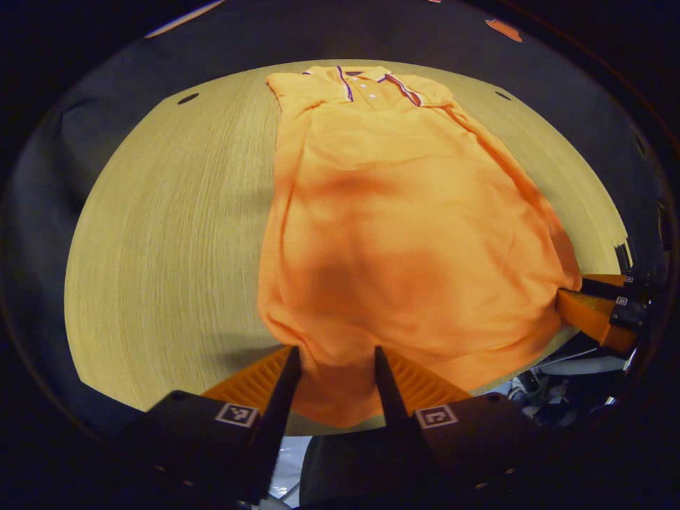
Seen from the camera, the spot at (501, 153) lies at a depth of 19.6 cm.
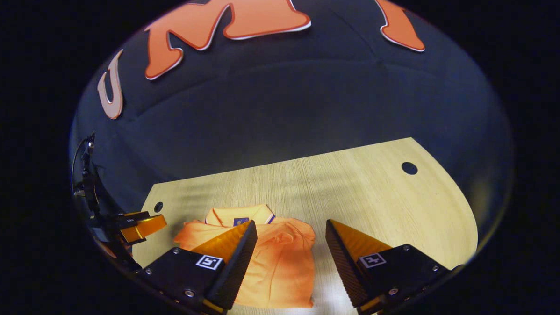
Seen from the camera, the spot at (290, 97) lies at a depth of 28.2 cm.
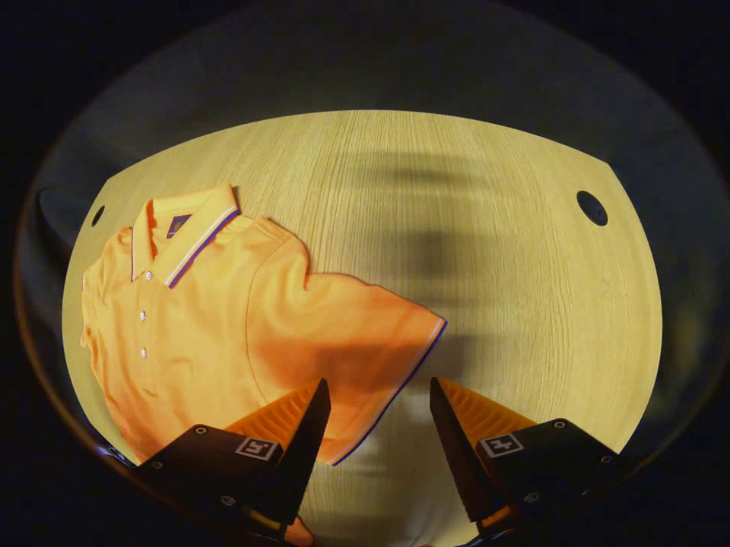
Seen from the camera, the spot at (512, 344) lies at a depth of 14.7 cm.
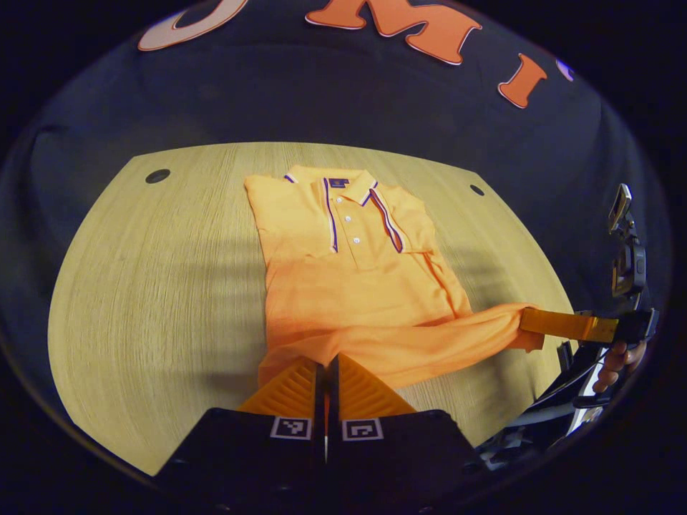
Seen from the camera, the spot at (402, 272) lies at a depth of 31.5 cm.
